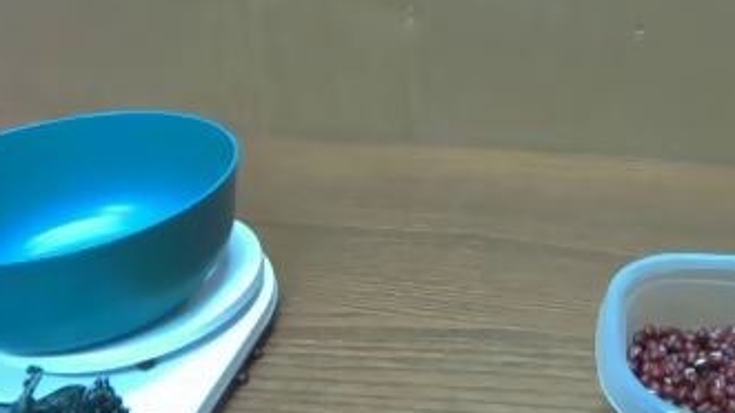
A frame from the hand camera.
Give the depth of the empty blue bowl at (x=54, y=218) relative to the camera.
45.2 cm
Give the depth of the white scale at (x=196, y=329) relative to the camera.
37.6 cm
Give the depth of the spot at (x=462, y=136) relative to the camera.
63.4 cm
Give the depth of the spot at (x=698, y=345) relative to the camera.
31.5 cm
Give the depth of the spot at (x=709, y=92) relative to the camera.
54.4 cm
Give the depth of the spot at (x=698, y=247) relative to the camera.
46.3 cm
